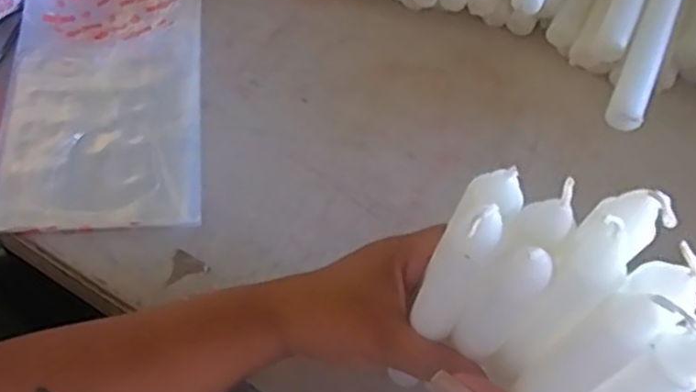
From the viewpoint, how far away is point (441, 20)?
1.993 ft

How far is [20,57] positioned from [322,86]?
25.7cm

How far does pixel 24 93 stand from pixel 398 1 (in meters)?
0.33

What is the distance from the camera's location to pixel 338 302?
14.19 inches

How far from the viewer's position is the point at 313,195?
0.50 m

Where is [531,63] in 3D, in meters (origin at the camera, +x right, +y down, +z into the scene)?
(0.149, -0.113, 0.592)

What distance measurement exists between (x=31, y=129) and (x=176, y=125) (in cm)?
11.5

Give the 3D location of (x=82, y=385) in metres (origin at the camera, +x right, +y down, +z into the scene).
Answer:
(-0.143, 0.101, 0.343)

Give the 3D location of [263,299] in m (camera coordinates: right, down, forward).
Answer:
(-0.048, 0.056, 0.364)

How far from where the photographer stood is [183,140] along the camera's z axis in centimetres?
50.3

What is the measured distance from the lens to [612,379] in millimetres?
289

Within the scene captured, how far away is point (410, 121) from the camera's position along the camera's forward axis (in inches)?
21.68

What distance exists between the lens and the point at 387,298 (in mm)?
355

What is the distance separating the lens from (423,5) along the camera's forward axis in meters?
0.59

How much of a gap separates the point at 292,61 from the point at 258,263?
0.19m

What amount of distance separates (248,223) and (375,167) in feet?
0.36

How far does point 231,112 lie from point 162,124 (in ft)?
0.18

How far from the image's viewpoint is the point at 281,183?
1.631 ft
